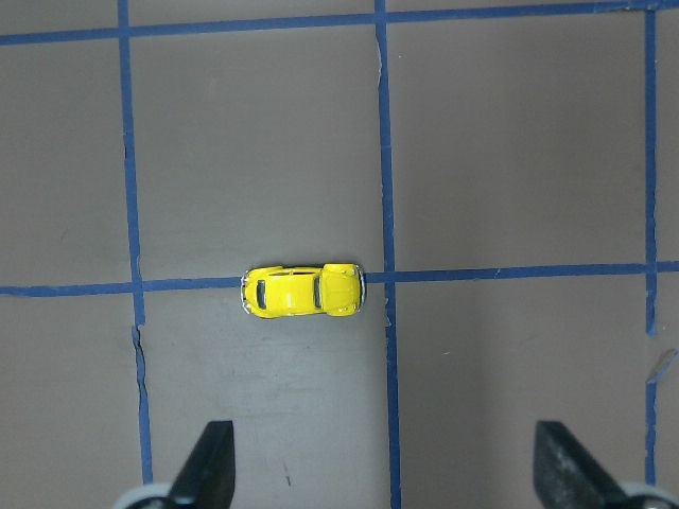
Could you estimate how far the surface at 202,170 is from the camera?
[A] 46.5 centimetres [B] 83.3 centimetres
[A]
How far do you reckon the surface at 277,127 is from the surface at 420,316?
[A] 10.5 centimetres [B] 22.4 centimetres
[B]
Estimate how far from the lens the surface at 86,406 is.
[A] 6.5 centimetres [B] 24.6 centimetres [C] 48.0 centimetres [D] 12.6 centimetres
[C]
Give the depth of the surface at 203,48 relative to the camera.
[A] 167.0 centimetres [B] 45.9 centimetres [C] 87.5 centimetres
[B]
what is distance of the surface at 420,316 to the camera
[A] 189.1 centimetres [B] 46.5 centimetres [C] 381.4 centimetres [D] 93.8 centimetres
[B]
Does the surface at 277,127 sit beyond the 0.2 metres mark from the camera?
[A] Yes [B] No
[A]
